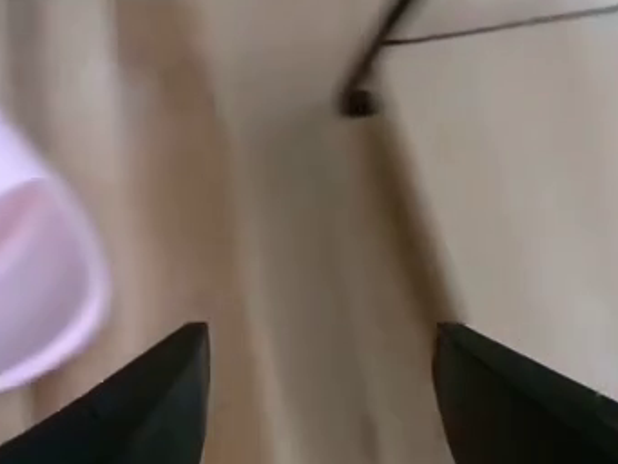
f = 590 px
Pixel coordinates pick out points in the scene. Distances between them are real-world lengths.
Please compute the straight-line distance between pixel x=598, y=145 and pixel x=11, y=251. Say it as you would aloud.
twenty-three centimetres
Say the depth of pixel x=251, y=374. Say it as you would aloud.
twenty-three centimetres
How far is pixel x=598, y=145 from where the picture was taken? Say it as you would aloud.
twenty-four centimetres
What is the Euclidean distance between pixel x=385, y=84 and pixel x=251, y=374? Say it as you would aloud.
twelve centimetres
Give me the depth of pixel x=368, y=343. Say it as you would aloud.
twenty-four centimetres
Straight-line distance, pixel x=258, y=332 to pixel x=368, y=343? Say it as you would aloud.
five centimetres
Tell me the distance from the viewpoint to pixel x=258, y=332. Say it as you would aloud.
twenty-three centimetres
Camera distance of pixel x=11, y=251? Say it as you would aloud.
twenty centimetres
